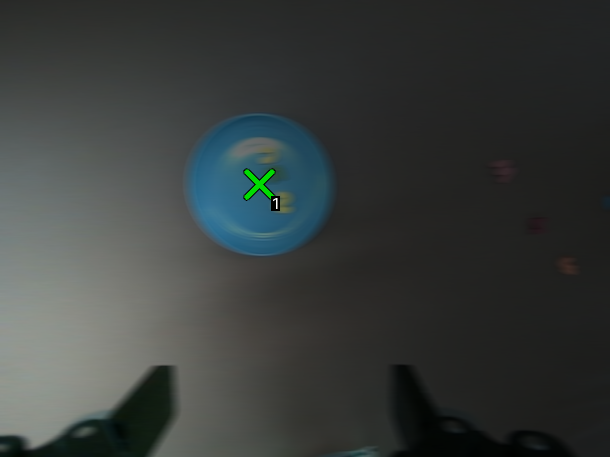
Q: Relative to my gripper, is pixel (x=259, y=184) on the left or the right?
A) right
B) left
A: B
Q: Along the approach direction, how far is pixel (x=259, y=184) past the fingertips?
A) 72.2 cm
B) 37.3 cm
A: B
